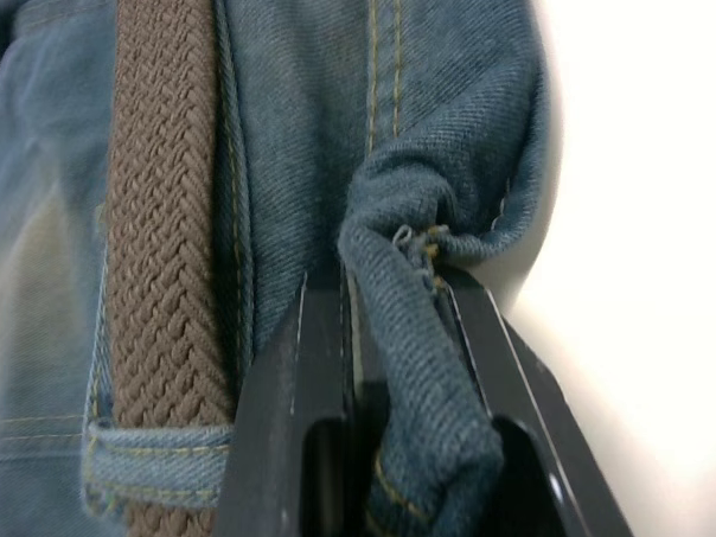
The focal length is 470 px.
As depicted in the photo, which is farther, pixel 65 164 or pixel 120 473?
pixel 65 164

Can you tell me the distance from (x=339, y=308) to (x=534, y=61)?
0.061 meters

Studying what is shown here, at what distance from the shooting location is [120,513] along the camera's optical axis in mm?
75

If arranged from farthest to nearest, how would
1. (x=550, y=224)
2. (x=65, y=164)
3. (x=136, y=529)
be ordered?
(x=65, y=164) > (x=550, y=224) > (x=136, y=529)

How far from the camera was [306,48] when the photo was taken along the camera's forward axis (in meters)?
0.100

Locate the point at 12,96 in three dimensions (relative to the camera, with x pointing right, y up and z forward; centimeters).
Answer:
(-12.8, 6.4, 16.9)

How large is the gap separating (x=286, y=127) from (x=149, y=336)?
0.048m

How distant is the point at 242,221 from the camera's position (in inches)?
3.56

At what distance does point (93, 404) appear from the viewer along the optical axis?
0.274 ft

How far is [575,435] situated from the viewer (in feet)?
0.188

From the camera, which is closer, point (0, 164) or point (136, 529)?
point (136, 529)

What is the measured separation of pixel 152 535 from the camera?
71 mm

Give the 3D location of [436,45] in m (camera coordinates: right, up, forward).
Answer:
(0.016, 0.045, 0.094)

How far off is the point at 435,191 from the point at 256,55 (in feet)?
0.174

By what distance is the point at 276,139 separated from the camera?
0.307 feet

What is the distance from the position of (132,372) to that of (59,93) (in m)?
0.124

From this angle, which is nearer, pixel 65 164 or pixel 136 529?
pixel 136 529

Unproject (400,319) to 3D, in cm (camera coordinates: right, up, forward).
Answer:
(0.5, -0.7, 6.2)

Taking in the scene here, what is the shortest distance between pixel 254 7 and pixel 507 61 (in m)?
0.058

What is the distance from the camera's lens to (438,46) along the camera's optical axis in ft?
0.308

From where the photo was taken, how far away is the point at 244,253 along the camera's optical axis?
0.292ft

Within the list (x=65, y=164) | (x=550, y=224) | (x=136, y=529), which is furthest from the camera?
(x=65, y=164)

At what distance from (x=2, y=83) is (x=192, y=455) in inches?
7.08
